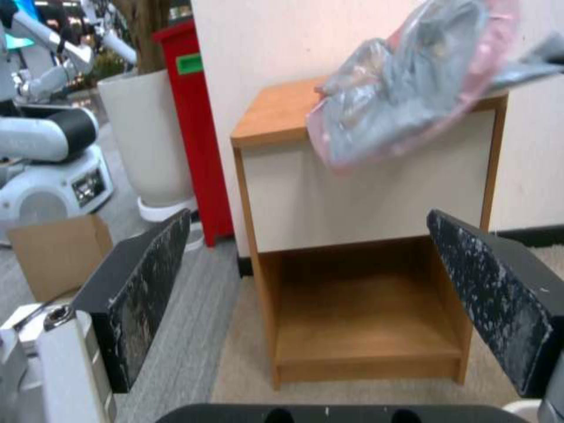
The range from the camera to the table at column 365, row 187 is 44.1cm.
The range from the camera to the surface at column 368, row 325 is 62.5cm.
The range from the camera to the surface at column 191, row 165 is 97.3cm.
The range from the camera to the surface at column 259, row 16 is 66.9cm.
The range from the camera to the surface at column 179, row 101 is 90.2cm.
The range from the camera to the surface at column 41, row 92 is 164.3cm.
Relative to the camera, the surface at column 16, row 242 sits at a depth of 88.9cm.
